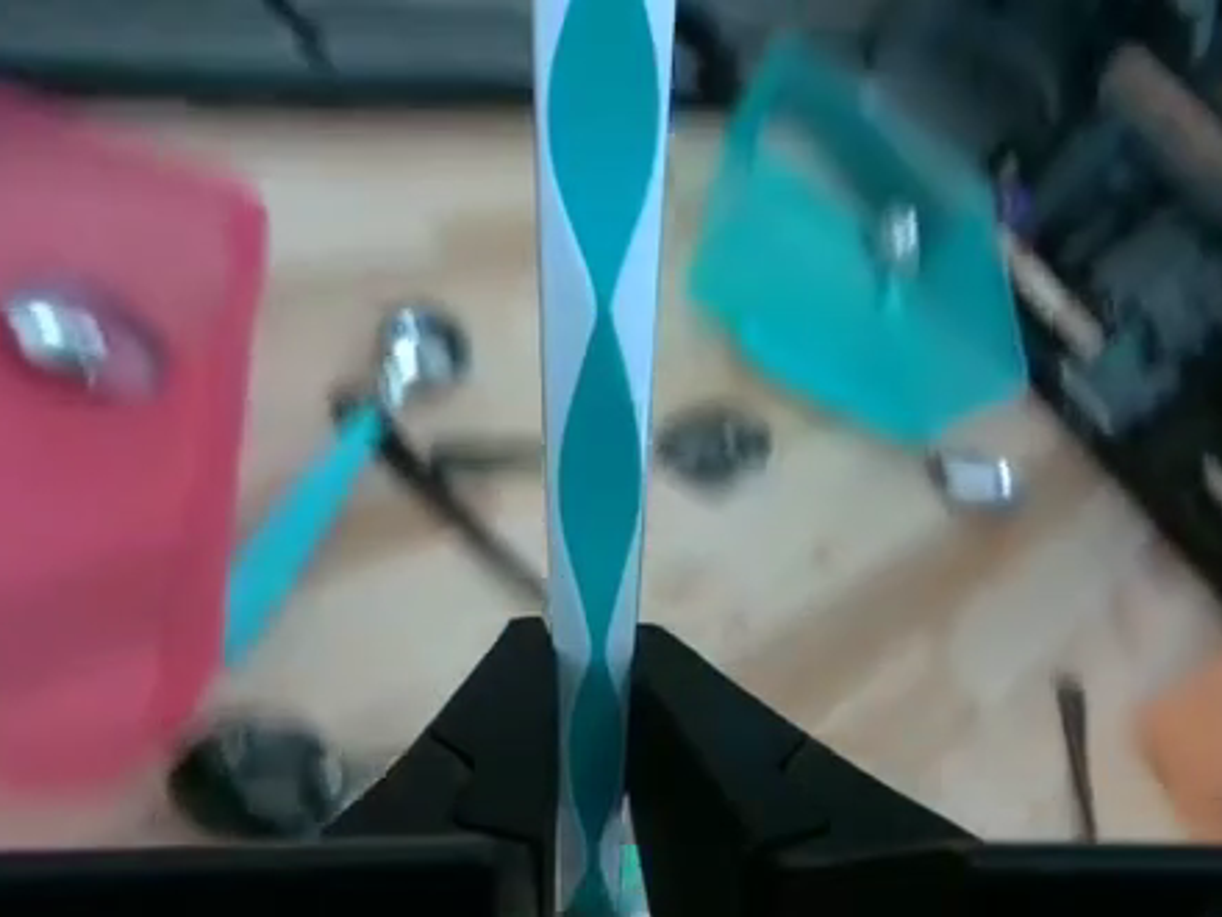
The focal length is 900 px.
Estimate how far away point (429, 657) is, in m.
0.300
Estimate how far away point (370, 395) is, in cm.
34.7
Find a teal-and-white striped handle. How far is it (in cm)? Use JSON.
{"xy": [592, 482], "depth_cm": 8.7}
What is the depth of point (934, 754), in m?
0.385
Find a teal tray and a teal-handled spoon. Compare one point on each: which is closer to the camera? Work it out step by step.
Teal tray: at (870, 323), depth ≈ 45.0 cm
Teal-handled spoon: at (420, 362), depth ≈ 36.4 cm
Comparison: 36.4 < 45.0
Answer: teal-handled spoon
